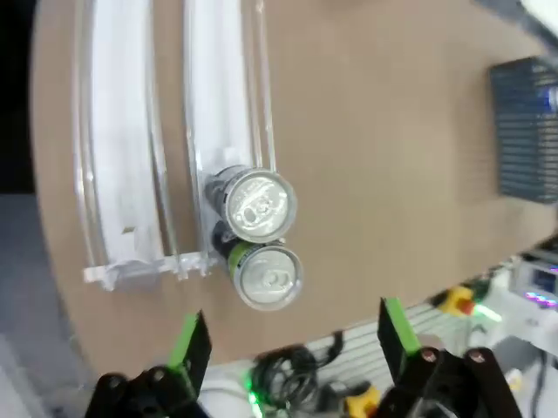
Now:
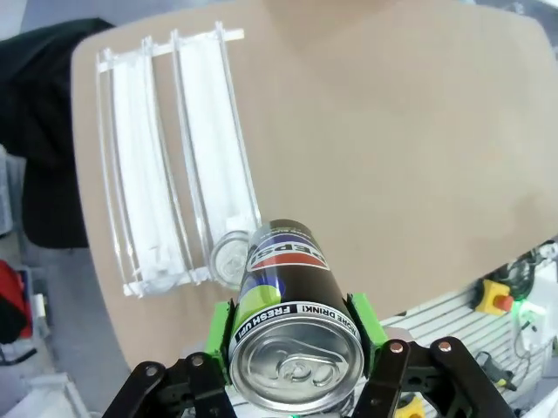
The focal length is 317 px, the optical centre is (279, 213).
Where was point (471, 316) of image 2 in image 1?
[430, 312]
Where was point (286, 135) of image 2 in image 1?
[307, 108]
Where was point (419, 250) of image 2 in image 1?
[413, 253]
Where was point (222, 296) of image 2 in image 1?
[207, 289]
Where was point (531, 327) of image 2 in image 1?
[481, 330]
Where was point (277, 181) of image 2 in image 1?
[289, 161]
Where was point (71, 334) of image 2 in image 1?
[1, 284]
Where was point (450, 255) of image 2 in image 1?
[437, 260]
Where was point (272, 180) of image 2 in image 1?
[283, 159]
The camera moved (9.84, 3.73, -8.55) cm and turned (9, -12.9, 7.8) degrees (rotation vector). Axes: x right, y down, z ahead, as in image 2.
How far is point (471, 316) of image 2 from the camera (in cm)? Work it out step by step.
Match in image 1: (430, 312)
Lens distortion: too large to triangulate
Estimated depth ~ 66.5 cm
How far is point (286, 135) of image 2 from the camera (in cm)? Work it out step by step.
Match in image 1: (307, 108)
Lens distortion: small
Corrected for the turn = (307, 108) rotated by (-9, 12.9, -7.8) degrees = (367, 150)
Parallax in x = 367 - 286 = 81 px
Pixels from centre = 367 - 279 = 88 px
Depth = (focal length * move right - pixels from centre * move ahead) / parallax = (317 * 9.84 - 88 * (-8.55)) / 81 = (3119.28 - (-752.4)) / 81 = 3871.68 / 81 = 47.8 cm
